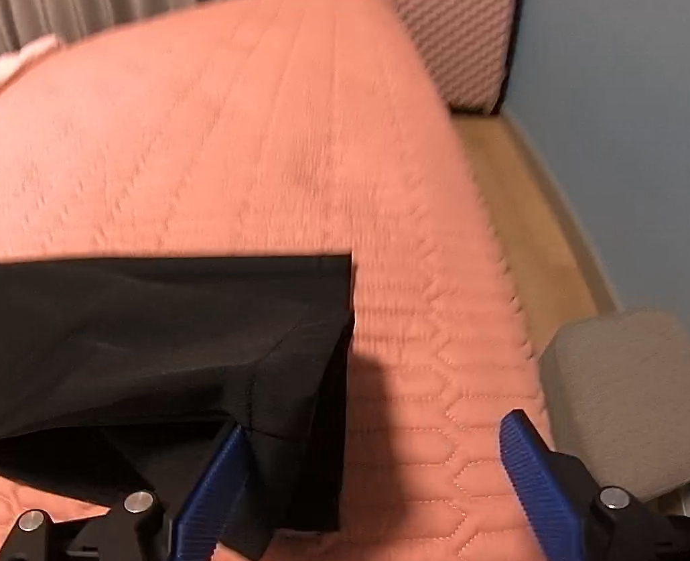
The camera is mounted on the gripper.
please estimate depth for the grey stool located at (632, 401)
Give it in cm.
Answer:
36.0
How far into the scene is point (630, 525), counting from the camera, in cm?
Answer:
5.5
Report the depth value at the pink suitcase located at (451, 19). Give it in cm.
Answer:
96.0
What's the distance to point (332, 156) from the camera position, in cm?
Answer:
31.1
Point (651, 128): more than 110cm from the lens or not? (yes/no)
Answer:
No.
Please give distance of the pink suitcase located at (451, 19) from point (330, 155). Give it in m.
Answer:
0.955
